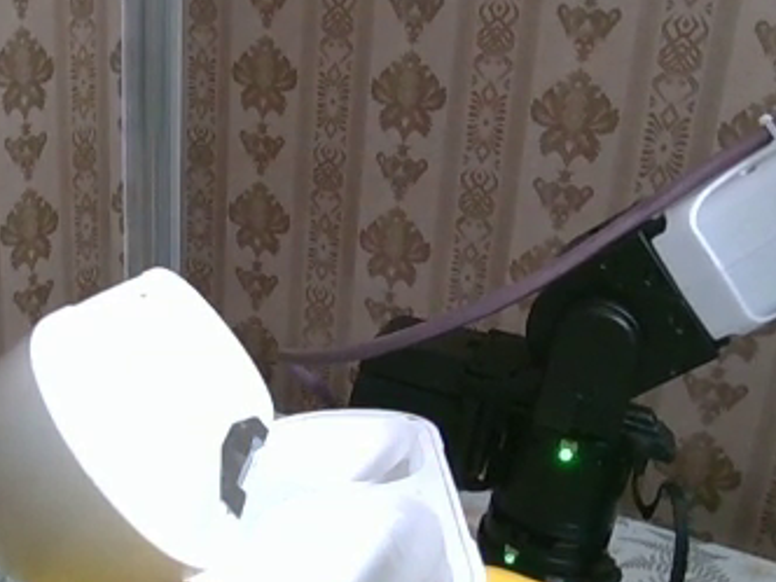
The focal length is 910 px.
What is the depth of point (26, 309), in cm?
81.3
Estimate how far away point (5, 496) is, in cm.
6.9
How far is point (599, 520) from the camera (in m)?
0.39
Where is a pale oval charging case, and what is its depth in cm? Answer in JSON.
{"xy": [326, 550], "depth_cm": 7.4}
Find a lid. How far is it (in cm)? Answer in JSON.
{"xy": [97, 431], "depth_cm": 6.9}
